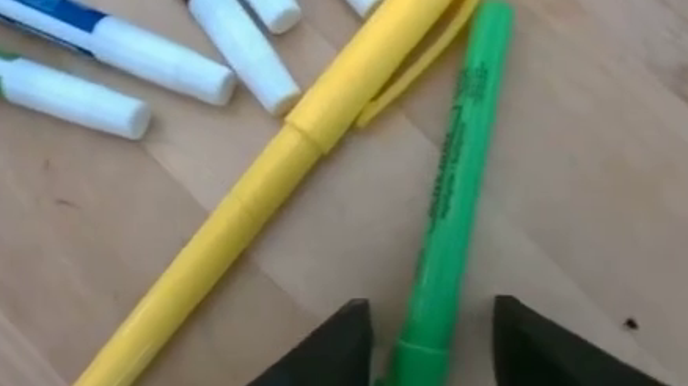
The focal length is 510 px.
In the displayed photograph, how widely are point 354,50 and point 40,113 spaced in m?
0.060

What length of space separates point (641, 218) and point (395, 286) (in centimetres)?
4.8

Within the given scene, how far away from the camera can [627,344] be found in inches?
3.53

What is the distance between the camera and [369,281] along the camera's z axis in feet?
0.307

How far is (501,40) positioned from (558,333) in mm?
54

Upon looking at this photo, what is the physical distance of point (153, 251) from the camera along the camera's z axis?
0.096m

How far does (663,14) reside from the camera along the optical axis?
9.6 cm

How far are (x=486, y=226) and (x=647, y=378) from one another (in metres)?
0.038

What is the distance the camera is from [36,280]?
9.7cm

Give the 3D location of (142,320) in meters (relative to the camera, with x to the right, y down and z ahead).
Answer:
(-0.036, 0.023, 0.091)

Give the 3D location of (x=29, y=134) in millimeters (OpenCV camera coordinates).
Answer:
(-59, -11, 100)

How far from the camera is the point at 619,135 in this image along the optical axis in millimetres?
94

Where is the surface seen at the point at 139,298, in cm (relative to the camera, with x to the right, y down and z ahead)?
(-3.8, 2.0, 9.5)

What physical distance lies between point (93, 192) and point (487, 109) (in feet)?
0.246

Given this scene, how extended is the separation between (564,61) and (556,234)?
33 millimetres

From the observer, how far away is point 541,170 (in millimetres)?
94

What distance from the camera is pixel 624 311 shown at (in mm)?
90

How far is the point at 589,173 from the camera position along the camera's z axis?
0.094 meters
